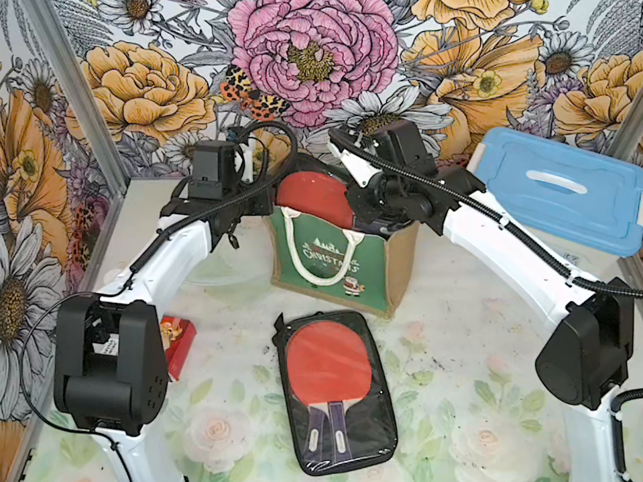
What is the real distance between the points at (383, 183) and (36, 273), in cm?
67.5
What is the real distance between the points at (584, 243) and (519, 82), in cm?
37.9
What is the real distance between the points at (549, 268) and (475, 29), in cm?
62.2
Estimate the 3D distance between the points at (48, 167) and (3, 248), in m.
0.201
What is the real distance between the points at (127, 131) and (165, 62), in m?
0.218
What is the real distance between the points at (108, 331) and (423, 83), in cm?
81.0
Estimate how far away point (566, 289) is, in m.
0.538
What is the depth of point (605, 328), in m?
0.570
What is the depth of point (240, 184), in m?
0.804
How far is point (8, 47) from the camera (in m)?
0.866
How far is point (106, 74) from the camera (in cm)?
106.0
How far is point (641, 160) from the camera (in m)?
1.141
